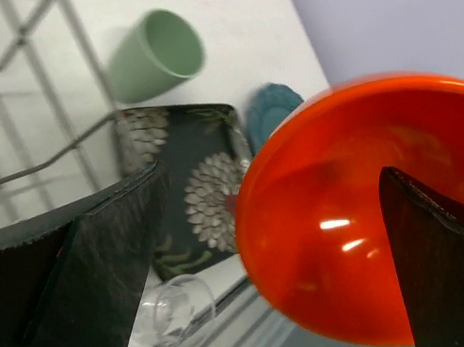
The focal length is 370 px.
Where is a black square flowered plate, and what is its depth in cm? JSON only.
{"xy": [200, 142], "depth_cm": 48.3}
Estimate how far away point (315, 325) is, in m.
0.144
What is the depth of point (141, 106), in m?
0.414
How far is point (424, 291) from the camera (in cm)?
10.0
